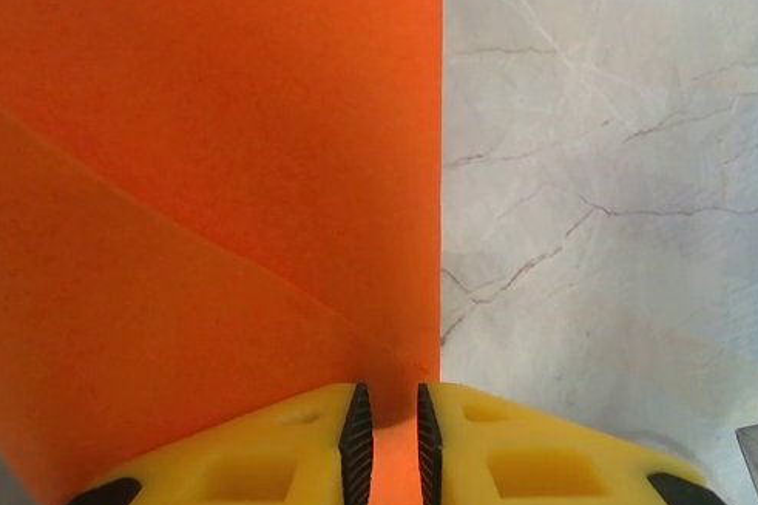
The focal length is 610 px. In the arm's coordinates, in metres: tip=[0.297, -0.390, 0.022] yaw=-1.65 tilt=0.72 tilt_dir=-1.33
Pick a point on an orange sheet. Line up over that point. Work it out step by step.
Orange sheet: at (172, 233)
Spot straight below the gripper: (376, 402)
Error right in the picture ≈ -0.029 m
Error up in the picture ≈ 0.034 m
Picture right, in the arm's axes = (cos(yaw), sin(yaw)) = (cos(-1.65), sin(-1.65)) = (-0.079, -0.997)
Picture up, in the arm's axes = (-sin(yaw), cos(yaw)) = (0.997, -0.079)
Move = error right × picture right + error up × picture up = -0.029 × (-0.079, -0.997) + 0.034 × (0.997, -0.079) = (0.036, 0.026) m
Target = tip + move = (0.297, -0.390) + (0.036, 0.026) = (0.333, -0.364) m
Length of the move = √(0.036² + 0.026²) = 0.044 m
Already lined up (within 0.02 m)? 0.044 ≥ 0.02, so no
